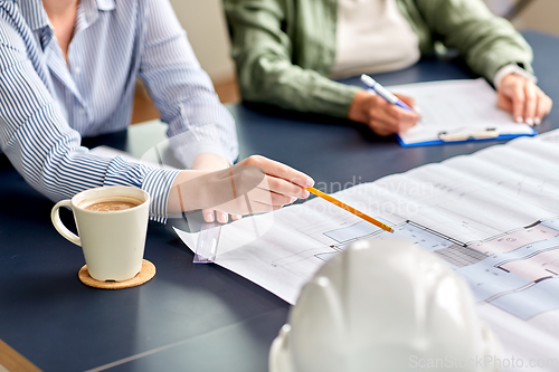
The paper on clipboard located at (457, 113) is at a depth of 141 cm.
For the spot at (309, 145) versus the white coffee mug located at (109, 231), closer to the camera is the white coffee mug located at (109, 231).
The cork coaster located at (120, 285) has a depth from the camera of 94 cm.
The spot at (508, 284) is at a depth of 91 cm.
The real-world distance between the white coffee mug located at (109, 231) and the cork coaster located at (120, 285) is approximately 7 cm.
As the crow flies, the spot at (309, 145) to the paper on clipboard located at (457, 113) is 27 cm.
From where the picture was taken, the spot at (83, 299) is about 92 cm away.
